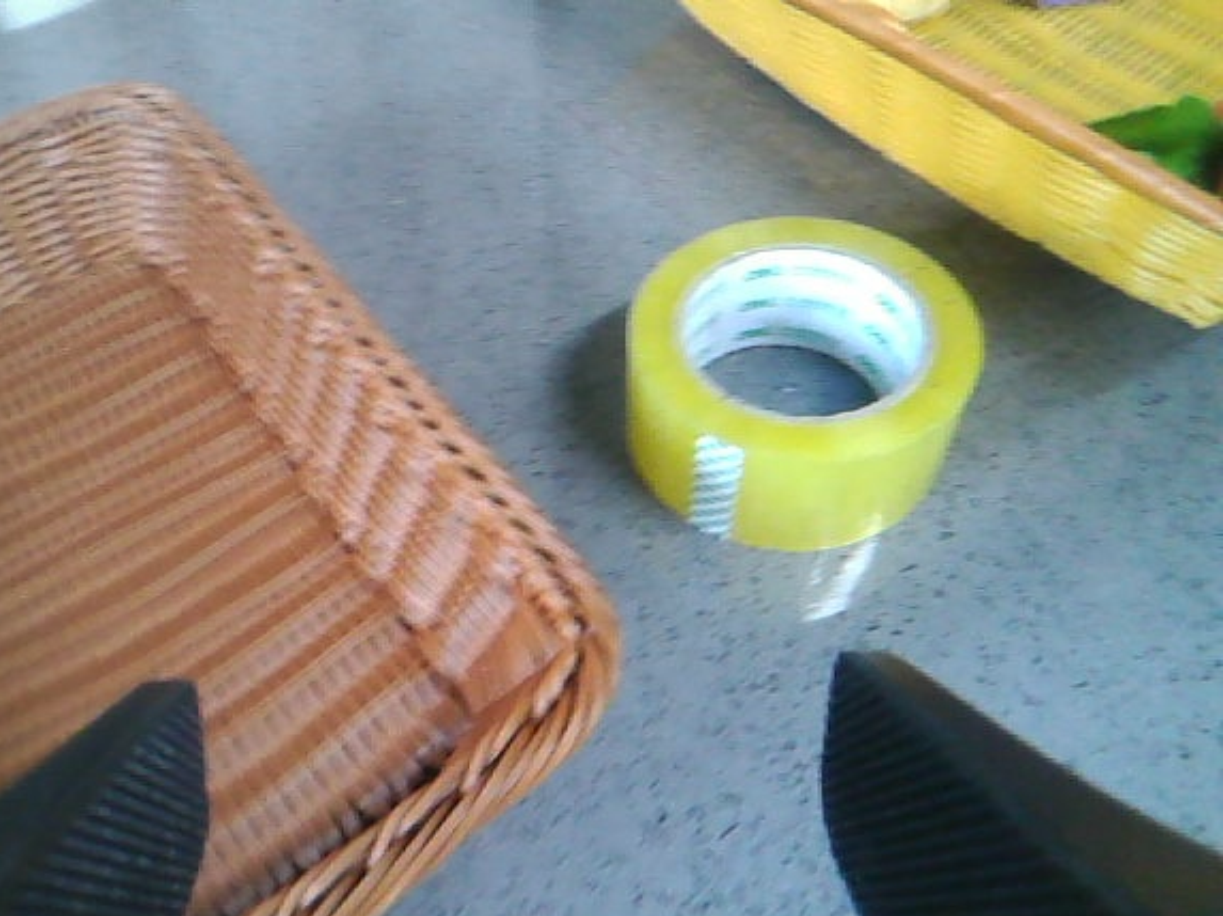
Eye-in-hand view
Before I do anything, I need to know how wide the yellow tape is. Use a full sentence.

For the yellow tape, the width is 104 millimeters.

